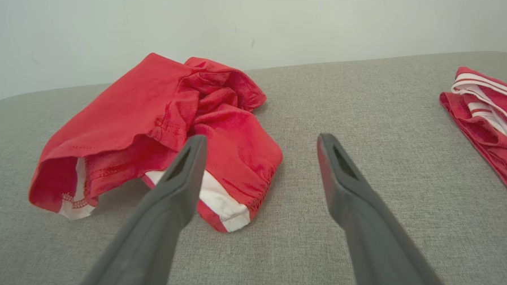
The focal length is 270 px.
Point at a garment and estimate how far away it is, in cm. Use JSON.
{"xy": [157, 131], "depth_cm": 20.3}
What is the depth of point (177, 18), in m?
0.594
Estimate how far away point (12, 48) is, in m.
0.675
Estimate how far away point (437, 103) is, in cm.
30.0
